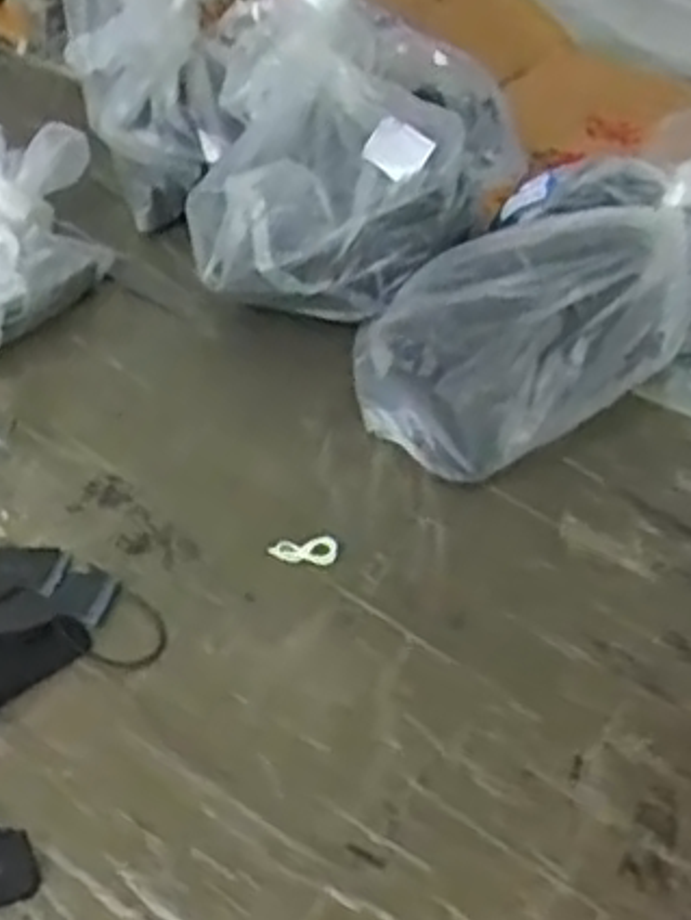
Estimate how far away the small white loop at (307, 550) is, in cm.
61.4
